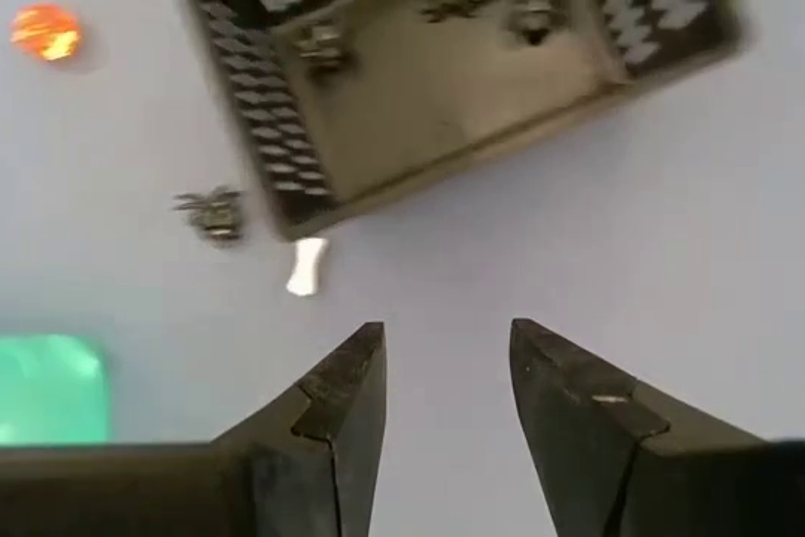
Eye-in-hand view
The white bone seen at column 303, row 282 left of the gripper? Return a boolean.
true
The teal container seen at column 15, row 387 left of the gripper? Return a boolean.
true
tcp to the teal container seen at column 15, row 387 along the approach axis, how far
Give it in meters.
0.096 m
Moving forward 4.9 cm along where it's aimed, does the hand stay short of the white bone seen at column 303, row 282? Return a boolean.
true
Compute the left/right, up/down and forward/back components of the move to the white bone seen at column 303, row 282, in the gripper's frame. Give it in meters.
left: 0.051 m, down: 0.023 m, forward: 0.097 m
